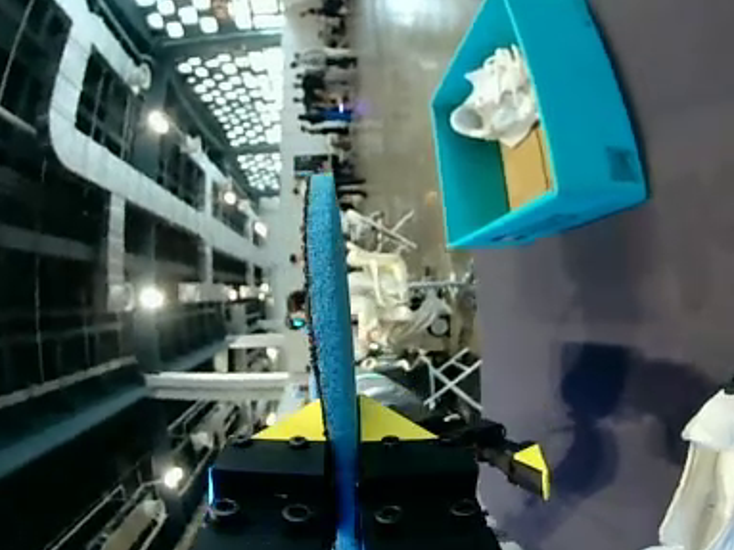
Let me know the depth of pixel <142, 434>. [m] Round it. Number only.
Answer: 5.80
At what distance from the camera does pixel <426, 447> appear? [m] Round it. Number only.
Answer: 0.09
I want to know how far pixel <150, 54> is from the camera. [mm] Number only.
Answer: 5965
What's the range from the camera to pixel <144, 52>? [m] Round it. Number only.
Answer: 5.77
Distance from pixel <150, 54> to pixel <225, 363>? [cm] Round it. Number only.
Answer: 612
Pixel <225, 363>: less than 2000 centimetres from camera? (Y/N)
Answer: Y
